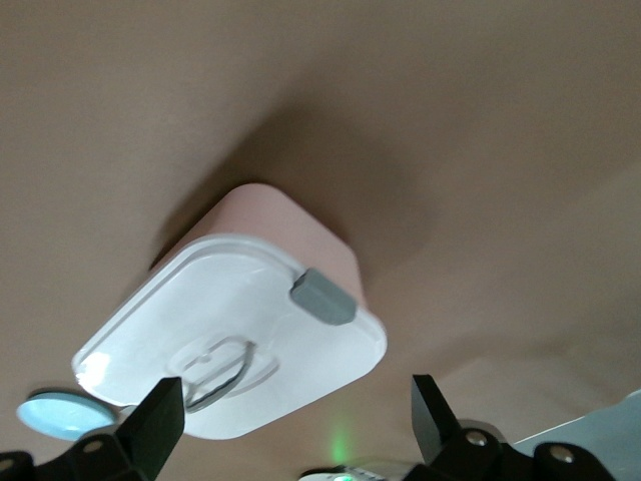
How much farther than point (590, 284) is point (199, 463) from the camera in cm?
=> 42.6
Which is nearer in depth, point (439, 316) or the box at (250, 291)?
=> box at (250, 291)
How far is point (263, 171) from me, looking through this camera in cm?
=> 44.2
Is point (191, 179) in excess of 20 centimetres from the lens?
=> yes
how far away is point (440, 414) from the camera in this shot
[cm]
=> 11.8
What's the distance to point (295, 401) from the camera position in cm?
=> 45.5
